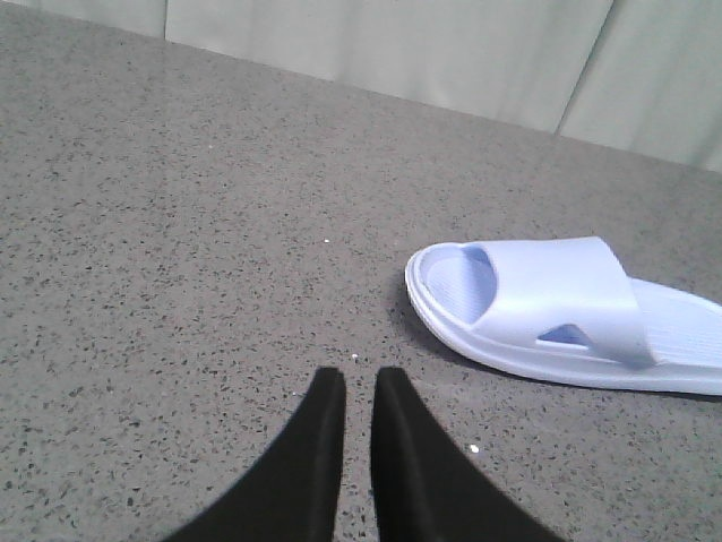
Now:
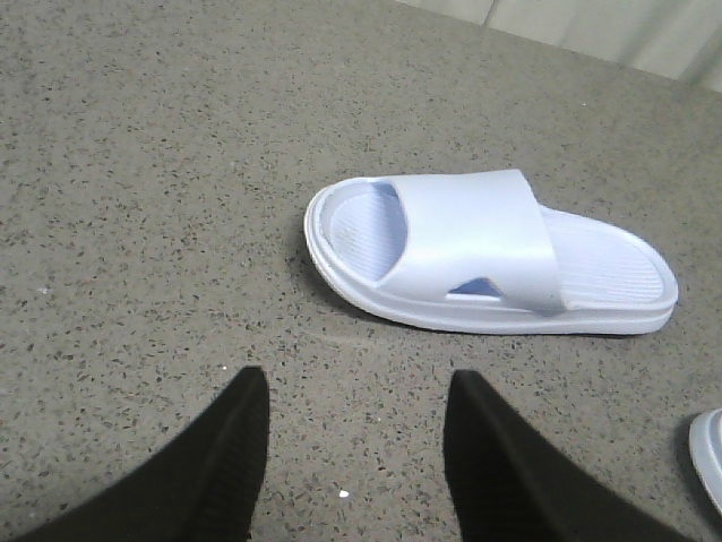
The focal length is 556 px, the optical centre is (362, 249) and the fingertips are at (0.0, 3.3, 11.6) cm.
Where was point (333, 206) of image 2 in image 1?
[429, 263]
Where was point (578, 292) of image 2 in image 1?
[666, 352]
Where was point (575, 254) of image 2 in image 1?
[661, 319]
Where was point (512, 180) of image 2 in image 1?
[594, 245]
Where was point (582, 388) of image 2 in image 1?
[677, 443]
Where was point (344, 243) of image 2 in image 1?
[440, 294]
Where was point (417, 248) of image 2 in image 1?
[507, 295]
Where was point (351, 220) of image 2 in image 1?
[444, 277]
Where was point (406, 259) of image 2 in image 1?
[498, 304]
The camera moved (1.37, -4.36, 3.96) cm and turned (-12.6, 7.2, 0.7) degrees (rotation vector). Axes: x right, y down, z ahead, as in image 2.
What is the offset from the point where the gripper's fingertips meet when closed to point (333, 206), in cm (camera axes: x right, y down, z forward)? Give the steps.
Same point in image 1: (429, 263)
Lens distortion: small
Without the rotation = (429, 263) rotated by (12.6, -7.2, -0.7) degrees = (359, 139)
Parallax in y = 139 - 206 = -67 px
Pixels from centre = 139 - 249 = -110 px
Depth = (focal length * move down - pixels from centre * move ahead) / parallax = (556 * (-4.36) - (-110) * 3.96) / (-67) = (-2424.16 - (-435.6)) / (-67) = -1988.56 / (-67) = 29.7 cm
Right of the camera = (x - centre x) * depth / focal length = (333 - 362) * 29.7 / 556 = -1.5 cm
Down from the camera = (y - centre y) * depth / focal length = (206 - 249) * 29.7 / 556 = -2.3 cm
Offset = (right, down, depth) - fingertips = (-1.5, -2.3, 29.7) - (0.0, 3.3, 11.6) = (-1.5, -5.6, 18.1) cm
Between the fingers? no
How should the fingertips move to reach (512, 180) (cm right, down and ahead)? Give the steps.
Same point in image 1: (594, 245)
Lens distortion: small
Without the rotation = (594, 245) rotated by (12.6, -7.2, -0.7) degrees = (519, 121)
Parallax in y = 121 - 180 = -59 px
Pixels from centre = 121 - 249 = -128 px
Depth = (focal length * move down - pixels from centre * move ahead) / parallax = (556 * (-4.36) - (-128) * 3.96) / (-59) = (-2424.16 - (-506.88)) / (-59) = -1917.28 / (-59) = 32.5 cm
Right of the camera = (x - centre x) * depth / focal length = (512 - 362) * 32.5 / 556 = 8.8 cm
Down from the camera = (y - centre y) * depth / focal length = (180 - 249) * 32.5 / 556 = -4.0 cm
Offset = (right, down, depth) - fingertips = (8.8, -4.0, 32.5) - (0.0, 3.3, 11.6) = (8.8, -7.3, 20.9) cm
Between the fingers? no
